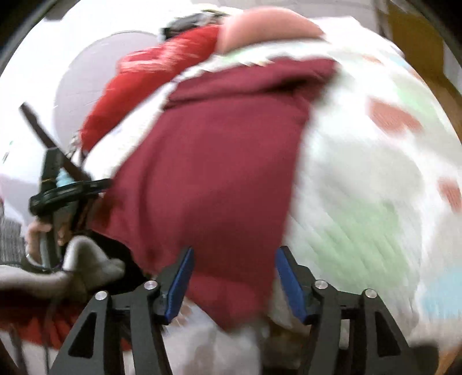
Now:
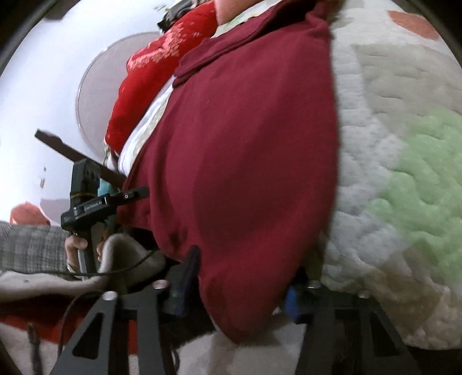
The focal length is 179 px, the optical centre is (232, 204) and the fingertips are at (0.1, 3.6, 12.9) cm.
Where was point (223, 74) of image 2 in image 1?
[215, 120]
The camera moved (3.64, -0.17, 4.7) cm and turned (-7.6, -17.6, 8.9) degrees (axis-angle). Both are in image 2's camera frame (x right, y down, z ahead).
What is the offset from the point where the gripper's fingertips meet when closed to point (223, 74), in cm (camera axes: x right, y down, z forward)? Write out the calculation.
Same point in image 1: (215, 120)
Lens distortion: large, but it has little effect on this depth
Without the rotation = (215, 120) rotated by (7.6, 17.6, -8.9) degrees = (255, 88)
Shift in x = 255 - 223 = 32 px
Pixels from centre = 255 - 232 = 23 px
Depth = (focal length · move right - pixels from centre · move ahead) / shift = (179 · 3.64 - 23 · 4.7) / 32 = (651.56 - 108.1) / 32 = 543.46 / 32 = 17.0 cm
Right of the camera ≈ -1.0 cm
Down from the camera ≈ -15.4 cm
Offset = (right, down, depth) - fingertips = (-1.0, -15.4, 17.0) - (0.1, 3.6, 12.9) = (-1.1, -19.0, 4.1) cm
Between the fingers? no
